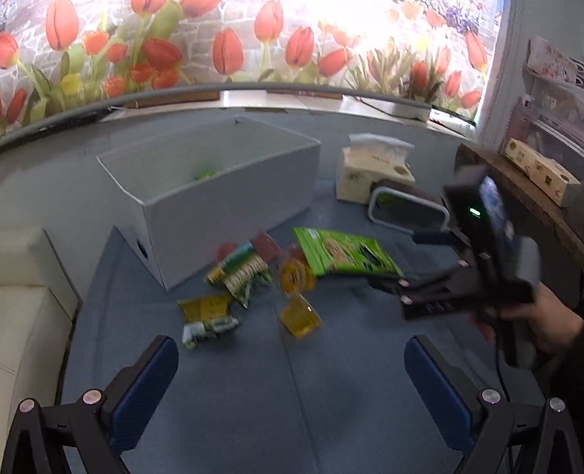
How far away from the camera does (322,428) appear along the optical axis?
0.20 m

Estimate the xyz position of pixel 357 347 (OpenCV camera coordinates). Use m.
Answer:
(0.070, 0.117, 0.271)

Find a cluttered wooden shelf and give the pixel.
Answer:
[537, 196]

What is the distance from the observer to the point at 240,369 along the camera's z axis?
9.38 inches

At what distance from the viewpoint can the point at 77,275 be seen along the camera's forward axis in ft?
2.28

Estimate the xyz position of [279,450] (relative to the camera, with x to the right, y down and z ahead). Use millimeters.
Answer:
(-11, 179, 180)

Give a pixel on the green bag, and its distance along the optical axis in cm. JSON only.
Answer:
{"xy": [343, 253], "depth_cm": 32.9}

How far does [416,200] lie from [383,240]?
87 mm

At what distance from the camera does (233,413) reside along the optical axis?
20.3cm

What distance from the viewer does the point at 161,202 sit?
9.52 inches

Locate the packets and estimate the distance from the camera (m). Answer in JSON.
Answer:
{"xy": [238, 275], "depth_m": 0.293}

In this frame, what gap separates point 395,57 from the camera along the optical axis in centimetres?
51.8

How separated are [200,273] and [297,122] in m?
0.41

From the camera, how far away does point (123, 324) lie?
0.25 meters

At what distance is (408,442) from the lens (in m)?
0.19

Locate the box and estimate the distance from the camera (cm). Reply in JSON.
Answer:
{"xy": [209, 199], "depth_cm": 29.0}

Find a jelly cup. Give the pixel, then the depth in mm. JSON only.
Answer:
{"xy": [301, 318], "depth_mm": 265}

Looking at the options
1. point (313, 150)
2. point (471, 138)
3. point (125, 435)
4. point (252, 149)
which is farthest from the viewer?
point (471, 138)

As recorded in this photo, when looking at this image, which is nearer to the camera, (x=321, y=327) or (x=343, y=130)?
(x=321, y=327)

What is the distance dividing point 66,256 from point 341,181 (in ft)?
2.67

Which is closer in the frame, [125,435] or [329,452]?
[125,435]

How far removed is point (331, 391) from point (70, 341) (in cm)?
91.4
